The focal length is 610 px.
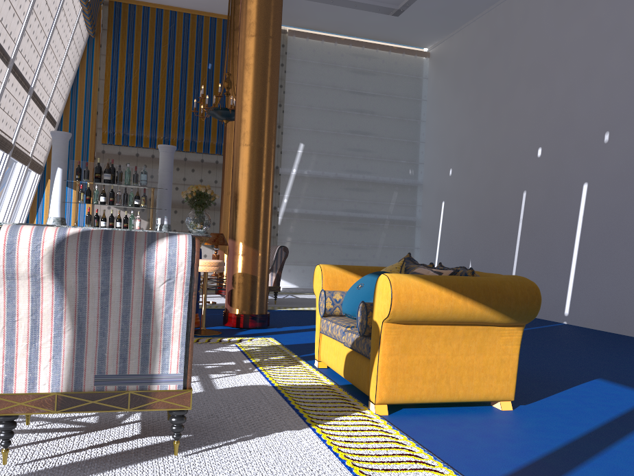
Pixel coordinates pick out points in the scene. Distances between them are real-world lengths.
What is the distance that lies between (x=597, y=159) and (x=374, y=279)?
5991 mm

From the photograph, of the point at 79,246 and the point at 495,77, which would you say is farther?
the point at 495,77

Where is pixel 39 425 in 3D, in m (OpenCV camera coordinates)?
(-1.38, 0.93, 3.07)

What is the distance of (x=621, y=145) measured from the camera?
27.4ft

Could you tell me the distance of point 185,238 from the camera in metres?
2.55

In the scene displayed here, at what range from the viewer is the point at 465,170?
12.5 meters

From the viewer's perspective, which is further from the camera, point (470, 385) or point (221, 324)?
point (221, 324)

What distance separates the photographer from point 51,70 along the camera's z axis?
10405 mm

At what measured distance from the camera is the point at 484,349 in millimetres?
3691

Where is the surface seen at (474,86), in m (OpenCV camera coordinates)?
(3.20, -3.07, 12.31)

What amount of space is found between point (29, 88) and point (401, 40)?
26.7 feet

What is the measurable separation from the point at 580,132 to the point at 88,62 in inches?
372

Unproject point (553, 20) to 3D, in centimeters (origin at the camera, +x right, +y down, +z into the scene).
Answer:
(390, -358, 996)

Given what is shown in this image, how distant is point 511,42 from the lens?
1111 cm

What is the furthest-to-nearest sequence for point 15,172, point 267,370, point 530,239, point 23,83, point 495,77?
point 15,172 > point 495,77 > point 530,239 > point 23,83 > point 267,370

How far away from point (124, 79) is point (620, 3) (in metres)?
9.15

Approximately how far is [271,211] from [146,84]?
269 inches

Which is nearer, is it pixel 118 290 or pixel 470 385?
pixel 118 290

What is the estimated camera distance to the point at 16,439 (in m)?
2.85

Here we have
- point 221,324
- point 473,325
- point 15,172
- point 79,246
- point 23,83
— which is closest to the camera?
point 79,246

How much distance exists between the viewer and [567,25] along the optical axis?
9.60 metres

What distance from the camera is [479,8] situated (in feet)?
39.2

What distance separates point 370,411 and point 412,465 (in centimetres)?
91
